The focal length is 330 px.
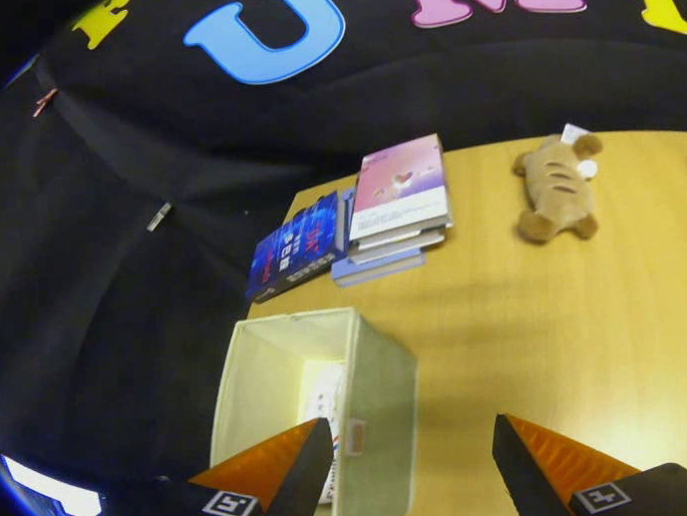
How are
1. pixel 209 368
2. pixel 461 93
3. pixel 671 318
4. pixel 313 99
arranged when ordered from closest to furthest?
pixel 671 318, pixel 461 93, pixel 313 99, pixel 209 368

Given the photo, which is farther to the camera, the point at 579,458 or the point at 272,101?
the point at 272,101

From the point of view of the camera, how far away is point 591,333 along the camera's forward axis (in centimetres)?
30.2

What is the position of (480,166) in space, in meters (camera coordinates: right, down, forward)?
(0.268, -0.225, 0.608)

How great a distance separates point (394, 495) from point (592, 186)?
1.985 ft

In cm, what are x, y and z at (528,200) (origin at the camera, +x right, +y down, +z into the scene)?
(30.6, -12.3, 48.5)

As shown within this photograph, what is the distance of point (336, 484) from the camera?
221 millimetres

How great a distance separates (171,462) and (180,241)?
0.792m

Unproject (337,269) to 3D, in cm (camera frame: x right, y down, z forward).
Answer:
(-1.1, 2.4, 58.1)

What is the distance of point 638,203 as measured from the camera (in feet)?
1.135

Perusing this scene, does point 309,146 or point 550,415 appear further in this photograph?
point 309,146

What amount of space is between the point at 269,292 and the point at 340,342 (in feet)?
1.000

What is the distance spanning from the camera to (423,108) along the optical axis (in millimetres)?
647

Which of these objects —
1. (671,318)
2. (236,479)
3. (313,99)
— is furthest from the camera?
(313,99)

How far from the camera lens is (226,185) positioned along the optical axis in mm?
1009

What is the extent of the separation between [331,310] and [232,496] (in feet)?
0.886

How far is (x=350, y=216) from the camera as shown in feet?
2.067

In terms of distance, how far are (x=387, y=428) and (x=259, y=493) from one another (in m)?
0.283

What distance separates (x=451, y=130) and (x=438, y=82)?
0.148 meters

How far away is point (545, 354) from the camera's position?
32.6 cm

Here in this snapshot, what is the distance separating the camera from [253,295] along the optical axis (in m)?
0.690

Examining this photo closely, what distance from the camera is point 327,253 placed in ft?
1.901
